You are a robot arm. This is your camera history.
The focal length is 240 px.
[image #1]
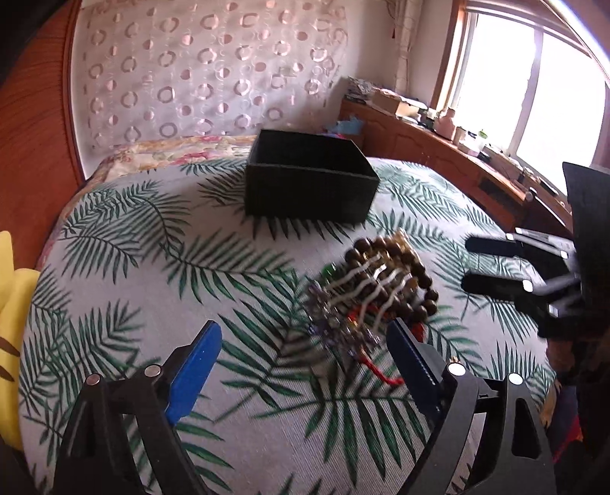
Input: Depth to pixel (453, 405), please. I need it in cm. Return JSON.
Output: {"result_cm": 4.9}
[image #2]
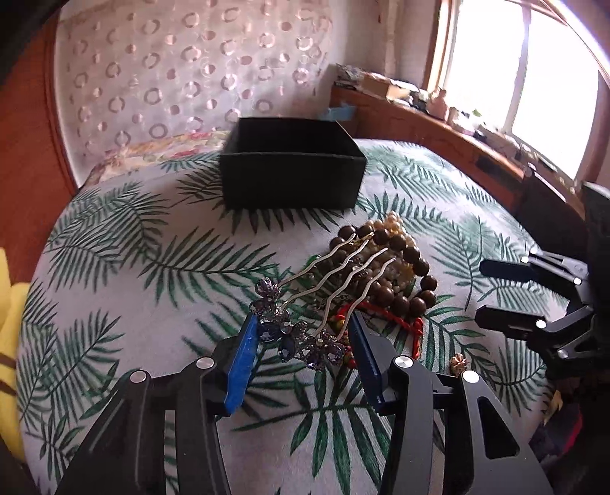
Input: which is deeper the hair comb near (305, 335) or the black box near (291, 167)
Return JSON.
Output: {"result": "black box"}
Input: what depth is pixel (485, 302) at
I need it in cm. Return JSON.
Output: {"result_cm": 16.3}
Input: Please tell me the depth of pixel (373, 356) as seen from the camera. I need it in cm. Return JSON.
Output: {"result_cm": 8.1}
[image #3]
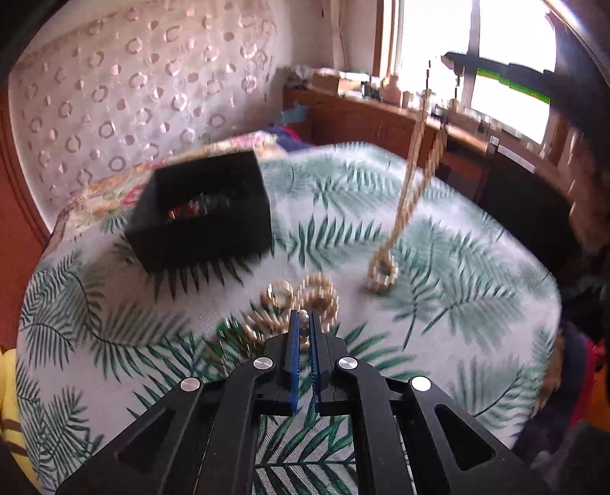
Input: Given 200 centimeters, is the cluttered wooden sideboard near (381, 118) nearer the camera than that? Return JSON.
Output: {"result": true}
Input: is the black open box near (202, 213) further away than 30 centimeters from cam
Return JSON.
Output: {"result": false}
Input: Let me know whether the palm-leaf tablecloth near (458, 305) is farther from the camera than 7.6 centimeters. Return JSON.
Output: {"result": true}
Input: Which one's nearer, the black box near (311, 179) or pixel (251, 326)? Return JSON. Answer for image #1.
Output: {"result": "pixel (251, 326)"}
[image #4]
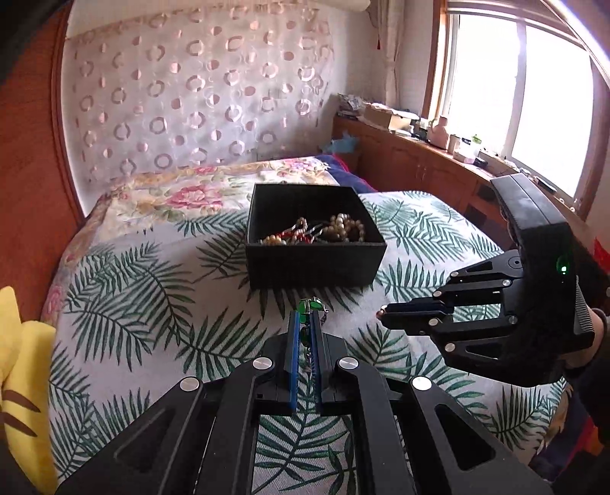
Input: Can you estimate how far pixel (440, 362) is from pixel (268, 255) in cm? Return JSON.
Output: {"result_cm": 18.7}
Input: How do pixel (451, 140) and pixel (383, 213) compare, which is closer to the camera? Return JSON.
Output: {"result": "pixel (383, 213)"}
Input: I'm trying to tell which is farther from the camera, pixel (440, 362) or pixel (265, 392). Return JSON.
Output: {"result": "pixel (440, 362)"}
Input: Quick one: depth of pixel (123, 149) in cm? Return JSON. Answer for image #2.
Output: {"result_cm": 90.7}
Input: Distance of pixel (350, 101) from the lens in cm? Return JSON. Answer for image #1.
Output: {"result_cm": 178.2}
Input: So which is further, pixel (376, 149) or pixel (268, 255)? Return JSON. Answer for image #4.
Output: {"result": "pixel (376, 149)"}
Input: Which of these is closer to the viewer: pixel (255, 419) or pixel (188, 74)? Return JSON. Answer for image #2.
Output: {"result": "pixel (255, 419)"}
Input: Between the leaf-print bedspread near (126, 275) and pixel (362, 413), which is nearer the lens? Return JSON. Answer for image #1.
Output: {"result": "pixel (362, 413)"}
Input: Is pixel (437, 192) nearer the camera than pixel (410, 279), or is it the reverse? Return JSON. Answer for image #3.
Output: {"result": "pixel (410, 279)"}
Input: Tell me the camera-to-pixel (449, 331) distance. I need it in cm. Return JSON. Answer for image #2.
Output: {"result_cm": 14.4}
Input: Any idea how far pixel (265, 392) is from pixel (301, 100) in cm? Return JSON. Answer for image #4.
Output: {"result_cm": 220.1}
